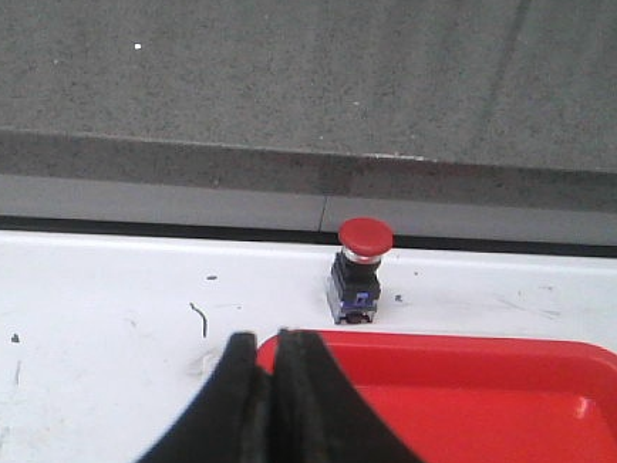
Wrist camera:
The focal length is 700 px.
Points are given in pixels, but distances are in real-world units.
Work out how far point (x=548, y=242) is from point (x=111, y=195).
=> About 37.3 centimeters apart.
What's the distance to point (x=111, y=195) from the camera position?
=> About 53.6 centimeters.
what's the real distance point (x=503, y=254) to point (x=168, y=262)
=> The distance is about 28.5 centimeters.
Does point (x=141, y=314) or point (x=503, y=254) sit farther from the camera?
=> Point (x=503, y=254) sits farther back.
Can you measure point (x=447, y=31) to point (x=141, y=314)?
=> Roughly 43.9 centimeters.
